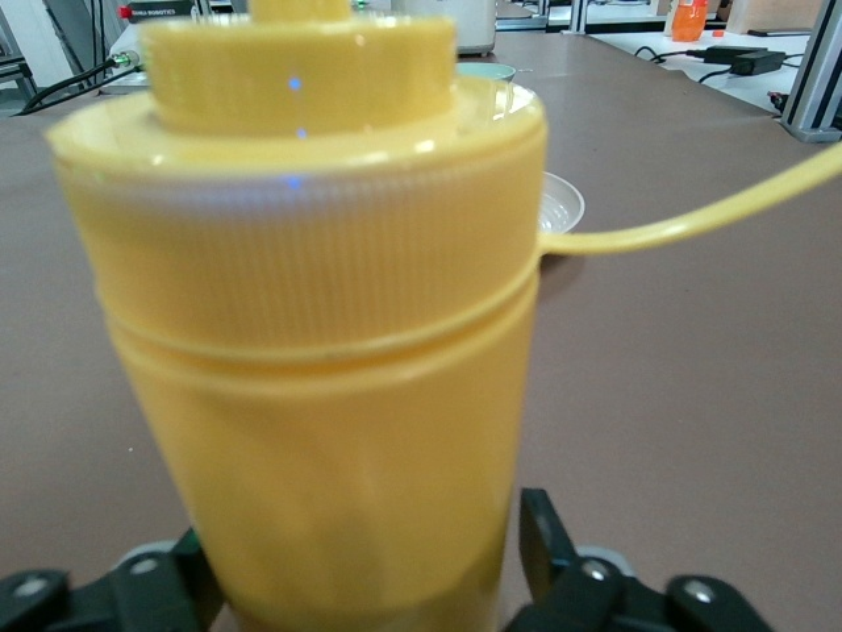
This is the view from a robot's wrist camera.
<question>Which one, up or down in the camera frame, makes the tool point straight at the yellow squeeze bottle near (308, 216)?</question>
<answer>Up.</answer>
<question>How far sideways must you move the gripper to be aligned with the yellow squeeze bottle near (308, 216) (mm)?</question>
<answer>Left by 6 millimeters.</answer>
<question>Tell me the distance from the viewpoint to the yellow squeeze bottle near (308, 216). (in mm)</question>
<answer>70 millimeters.</answer>
